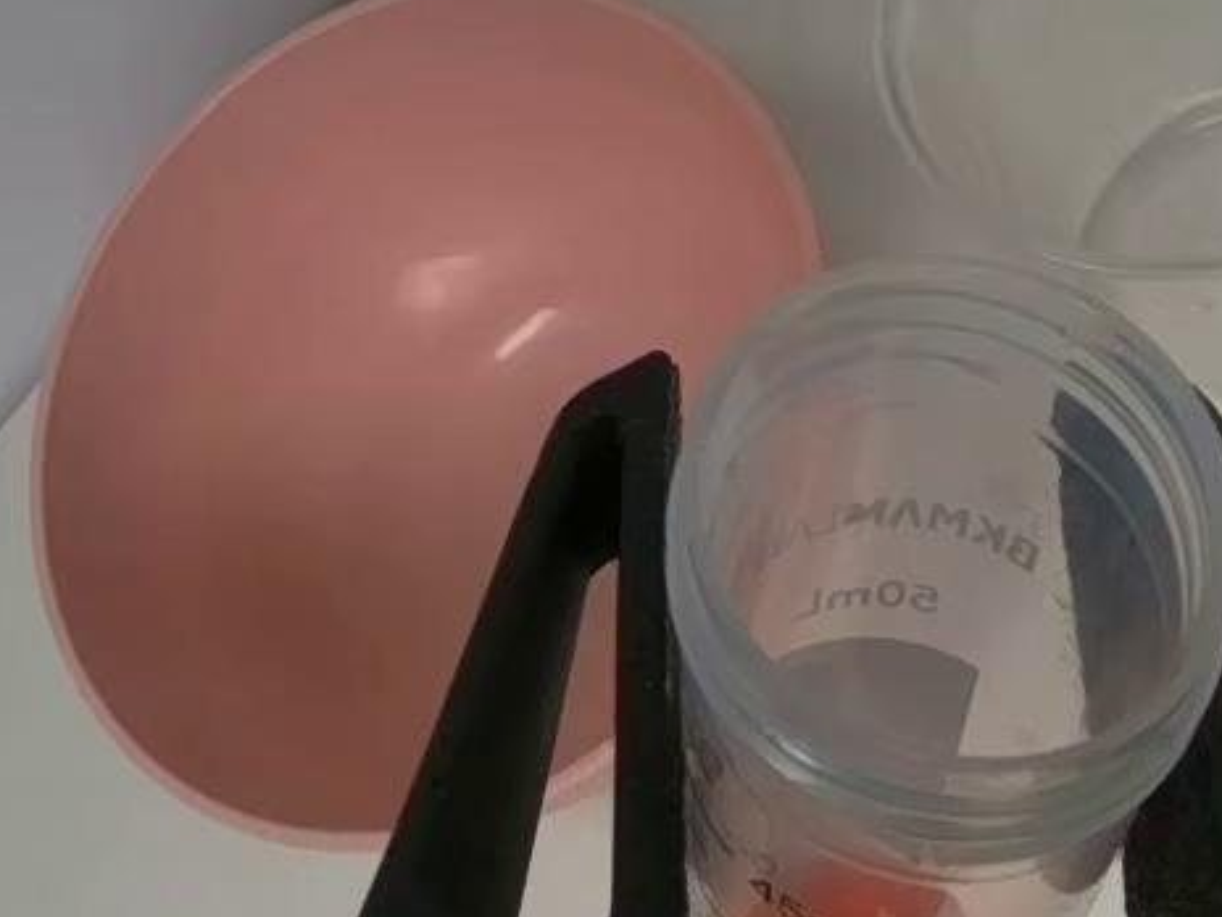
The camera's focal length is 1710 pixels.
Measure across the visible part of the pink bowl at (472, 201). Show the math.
Physical span ≈ 14.9 cm
Edges: (103, 716), (641, 10)
Apparent span = sqrt((641 - 103)^2 + (716 - 10)^2) = 888 px
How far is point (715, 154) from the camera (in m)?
0.287
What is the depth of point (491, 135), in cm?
31.6
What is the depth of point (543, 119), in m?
0.311
